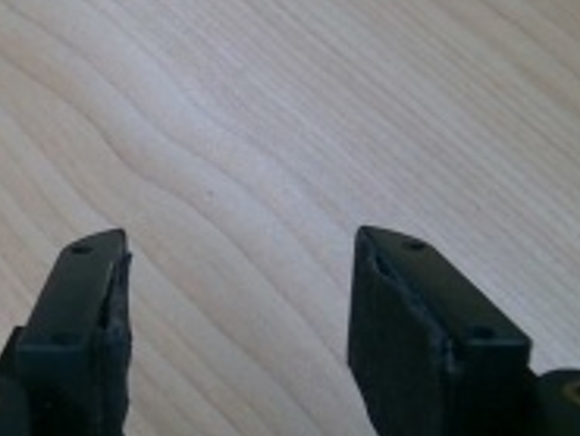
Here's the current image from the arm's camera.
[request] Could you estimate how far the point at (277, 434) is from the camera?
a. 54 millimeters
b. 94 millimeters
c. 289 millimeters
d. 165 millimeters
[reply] d. 165 millimeters
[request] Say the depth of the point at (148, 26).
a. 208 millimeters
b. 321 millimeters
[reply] a. 208 millimeters
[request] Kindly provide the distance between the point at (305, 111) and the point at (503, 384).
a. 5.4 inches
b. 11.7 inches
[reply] a. 5.4 inches
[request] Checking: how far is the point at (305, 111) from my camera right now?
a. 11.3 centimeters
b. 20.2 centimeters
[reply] b. 20.2 centimeters
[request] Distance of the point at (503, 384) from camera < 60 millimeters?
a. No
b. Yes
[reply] a. No
